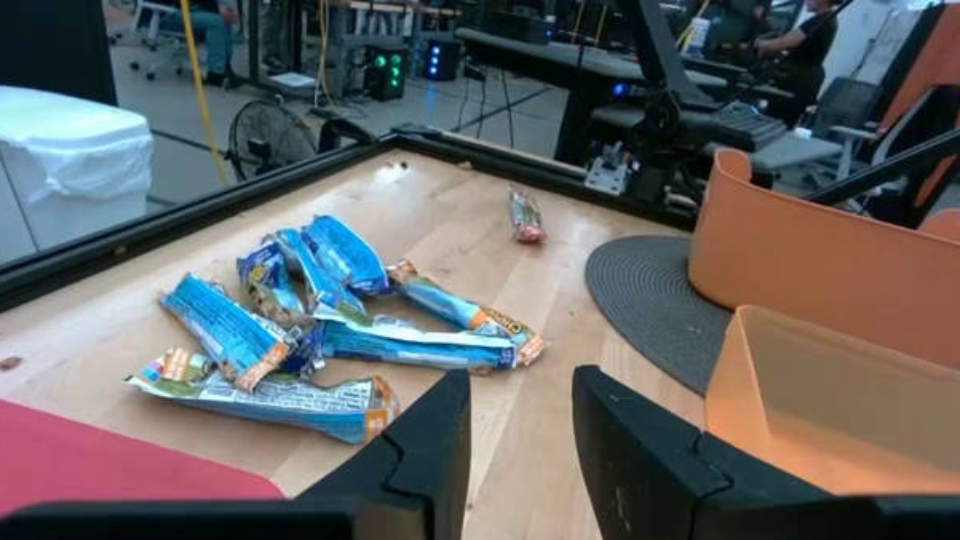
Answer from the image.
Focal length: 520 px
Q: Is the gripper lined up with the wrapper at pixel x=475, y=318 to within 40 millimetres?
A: no
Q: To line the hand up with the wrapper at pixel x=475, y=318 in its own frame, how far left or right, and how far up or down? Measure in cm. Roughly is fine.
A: Left 1 centimetre; down 8 centimetres.
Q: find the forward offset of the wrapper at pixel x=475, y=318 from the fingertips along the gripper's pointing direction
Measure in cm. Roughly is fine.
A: About 23 centimetres.
